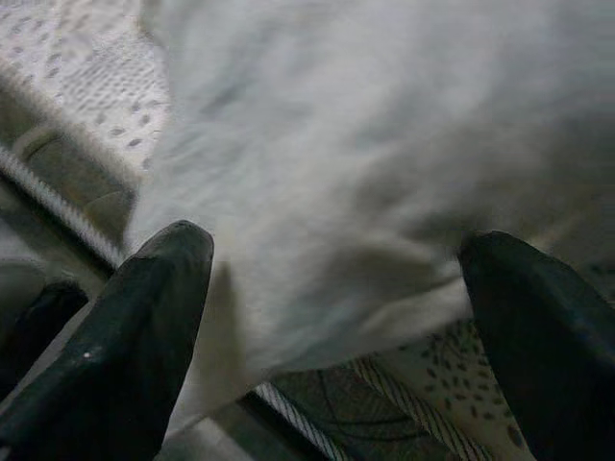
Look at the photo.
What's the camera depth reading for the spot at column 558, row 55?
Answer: approx. 8 cm
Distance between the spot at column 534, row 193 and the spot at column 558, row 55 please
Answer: approx. 3 cm
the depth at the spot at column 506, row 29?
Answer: approx. 8 cm
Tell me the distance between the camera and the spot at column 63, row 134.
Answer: approx. 28 cm
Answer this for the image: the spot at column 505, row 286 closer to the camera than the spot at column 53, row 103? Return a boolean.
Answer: true
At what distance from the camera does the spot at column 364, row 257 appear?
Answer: approx. 9 cm
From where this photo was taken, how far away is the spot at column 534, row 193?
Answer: approx. 9 cm
